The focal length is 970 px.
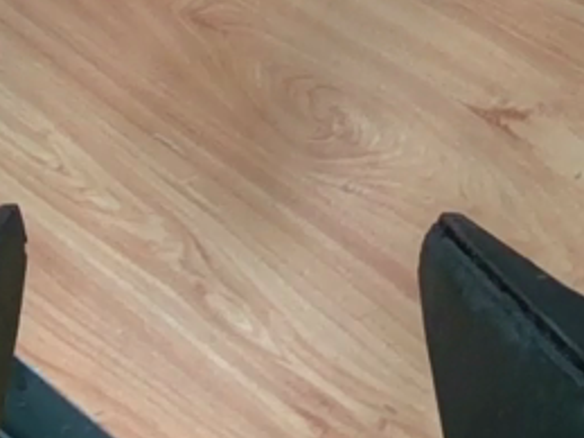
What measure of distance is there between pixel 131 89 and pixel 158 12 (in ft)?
0.12

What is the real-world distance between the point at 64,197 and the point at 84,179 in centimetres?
1.3

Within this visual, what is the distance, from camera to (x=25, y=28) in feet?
1.47

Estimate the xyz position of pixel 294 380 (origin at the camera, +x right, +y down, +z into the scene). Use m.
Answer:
(0.000, 0.065, 0.409)

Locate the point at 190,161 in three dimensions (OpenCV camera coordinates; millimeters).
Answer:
(-45, -26, 425)

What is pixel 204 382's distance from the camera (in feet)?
1.37

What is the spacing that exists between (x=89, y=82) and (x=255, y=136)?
0.09 meters

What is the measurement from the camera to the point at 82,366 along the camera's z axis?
431mm

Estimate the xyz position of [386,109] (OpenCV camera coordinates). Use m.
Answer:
(0.039, -0.046, 0.407)

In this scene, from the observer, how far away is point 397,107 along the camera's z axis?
40.6 cm

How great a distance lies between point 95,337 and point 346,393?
113 mm

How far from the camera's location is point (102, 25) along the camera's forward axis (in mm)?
439

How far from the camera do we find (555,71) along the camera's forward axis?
0.39 m

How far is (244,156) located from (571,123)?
0.13m

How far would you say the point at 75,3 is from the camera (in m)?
0.44

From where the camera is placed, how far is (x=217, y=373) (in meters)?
0.42

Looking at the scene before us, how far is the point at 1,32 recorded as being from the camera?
1.480 ft
